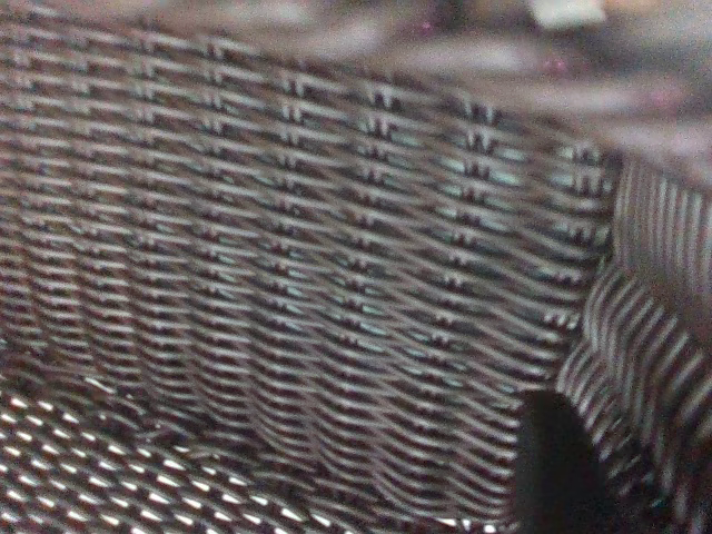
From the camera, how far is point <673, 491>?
~121mm
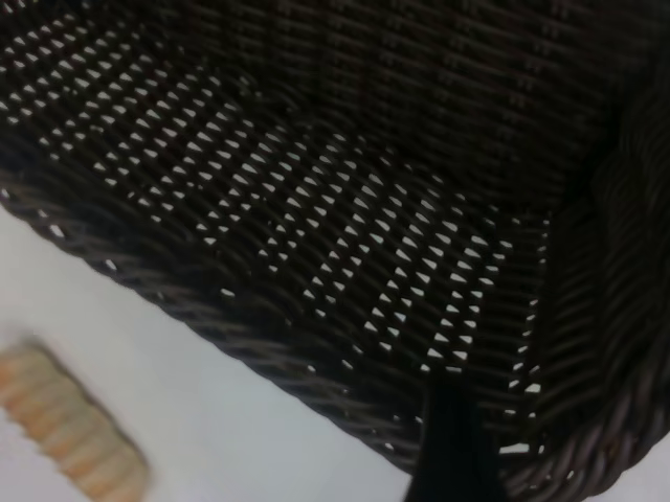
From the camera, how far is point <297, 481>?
~371mm
